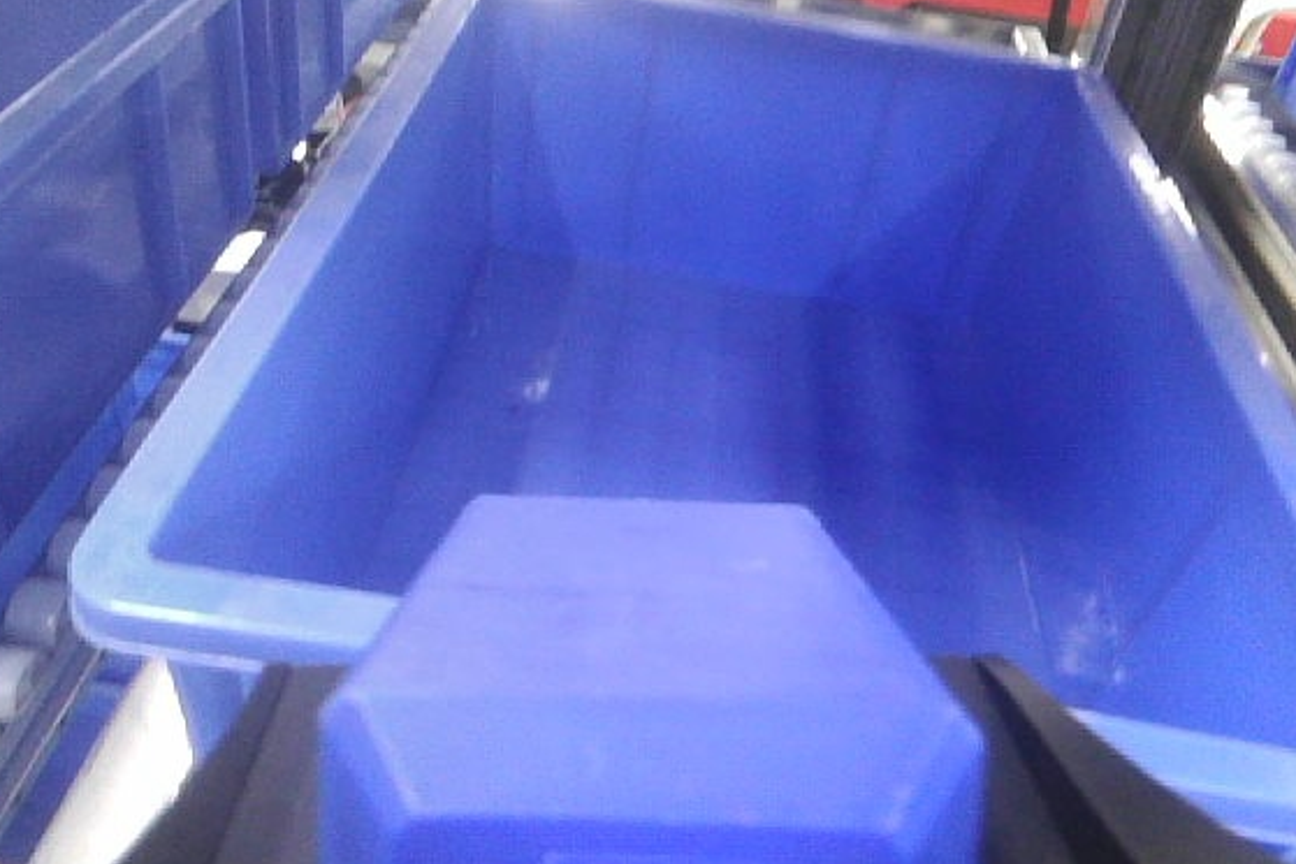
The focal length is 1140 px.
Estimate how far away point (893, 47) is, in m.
0.611
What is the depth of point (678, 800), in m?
0.065
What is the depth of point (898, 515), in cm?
55.3
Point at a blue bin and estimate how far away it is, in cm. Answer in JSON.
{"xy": [610, 255], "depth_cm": 69.2}
